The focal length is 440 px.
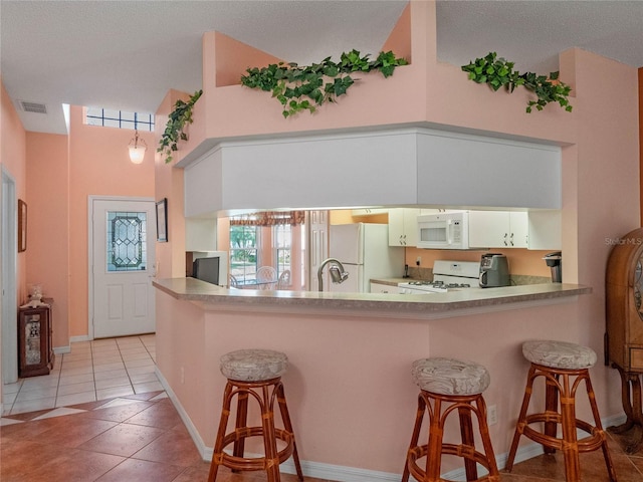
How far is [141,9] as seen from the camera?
258 cm

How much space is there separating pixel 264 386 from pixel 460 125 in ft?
5.91

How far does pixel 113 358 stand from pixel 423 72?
459 centimetres

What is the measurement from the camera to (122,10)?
259cm

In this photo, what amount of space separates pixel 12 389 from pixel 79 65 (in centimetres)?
294

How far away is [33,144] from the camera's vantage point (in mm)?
4988

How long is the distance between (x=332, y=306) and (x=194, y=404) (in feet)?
4.37

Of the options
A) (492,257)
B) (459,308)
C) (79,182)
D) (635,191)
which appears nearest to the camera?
(459,308)

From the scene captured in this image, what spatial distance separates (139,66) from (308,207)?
1.89m

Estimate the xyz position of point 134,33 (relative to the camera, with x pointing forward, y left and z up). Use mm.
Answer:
(2875, 1234, 1367)

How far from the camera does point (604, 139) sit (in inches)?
125

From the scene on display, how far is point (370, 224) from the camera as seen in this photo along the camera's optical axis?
17.6 ft

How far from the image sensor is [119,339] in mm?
6059

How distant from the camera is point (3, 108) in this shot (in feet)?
11.8

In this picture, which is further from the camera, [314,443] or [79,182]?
[79,182]

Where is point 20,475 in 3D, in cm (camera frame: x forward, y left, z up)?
(252, 173, -135)

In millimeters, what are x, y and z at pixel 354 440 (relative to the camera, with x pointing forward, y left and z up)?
(2438, -182, -1114)

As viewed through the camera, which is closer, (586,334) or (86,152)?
(586,334)

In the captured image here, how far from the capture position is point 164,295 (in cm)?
392

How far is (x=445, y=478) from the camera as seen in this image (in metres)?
2.39

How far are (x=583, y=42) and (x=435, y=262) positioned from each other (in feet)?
8.36

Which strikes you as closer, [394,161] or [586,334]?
[394,161]

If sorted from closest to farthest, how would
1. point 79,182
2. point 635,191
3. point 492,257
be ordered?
point 635,191 → point 492,257 → point 79,182
